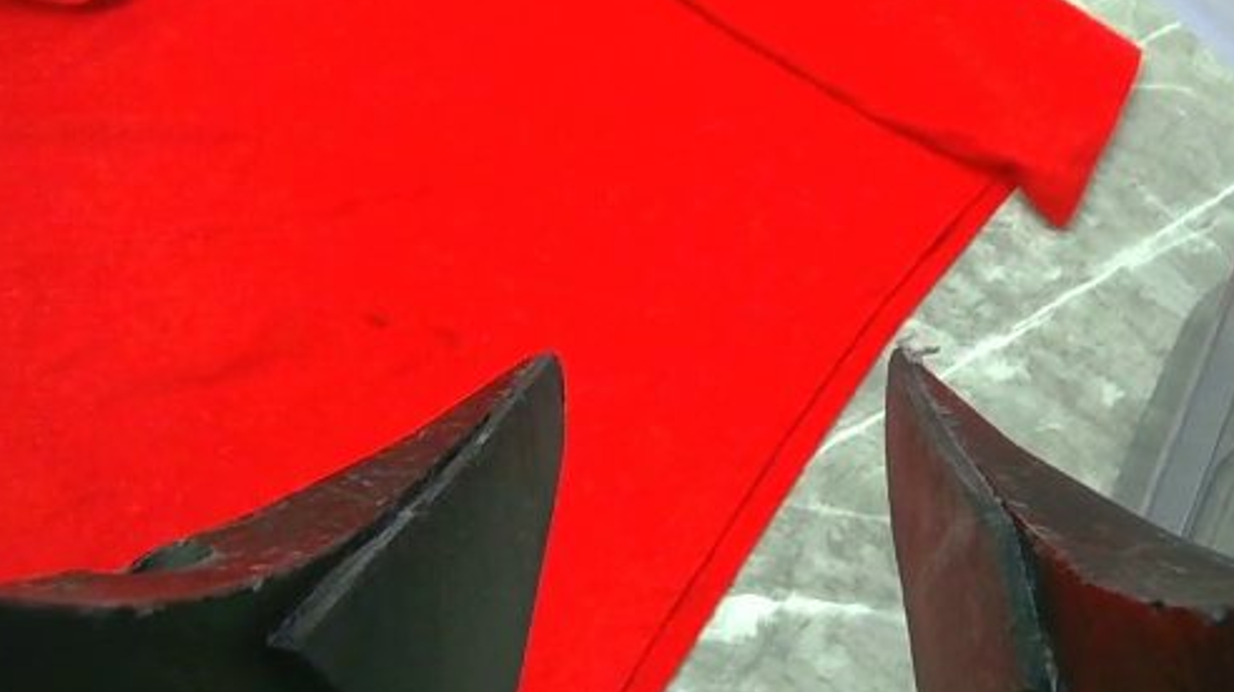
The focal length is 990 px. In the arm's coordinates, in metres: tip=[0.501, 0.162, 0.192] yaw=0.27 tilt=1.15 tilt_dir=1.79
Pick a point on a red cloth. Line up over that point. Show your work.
Red cloth: pixel (460, 46)
Where the gripper would land: (680, 465)
Gap right in the image ≈ -0.081 m
Gap up in the image ≈ 0.142 m
Image right, in the arm's axes = (cos(yaw), sin(yaw)) = (cos(0.27), sin(0.27)) = (0.964, 0.267)
Image up, in the arm's axes = (-sin(yaw), cos(yaw)) = (-0.267, 0.964)
Move = gap right × image right + gap up × image up = -0.081 × (0.964, 0.267) + 0.142 × (-0.267, 0.964) = (-0.116, 0.115) m
Goal = tip + move = (0.501, 0.162) + (-0.116, 0.115) = (0.385, 0.277) m
Length of the move = √((-0.116)² + 0.115²) = 0.163 m
Lined up already (within 0.02 m)? 0.163 ≥ 0.02, so no
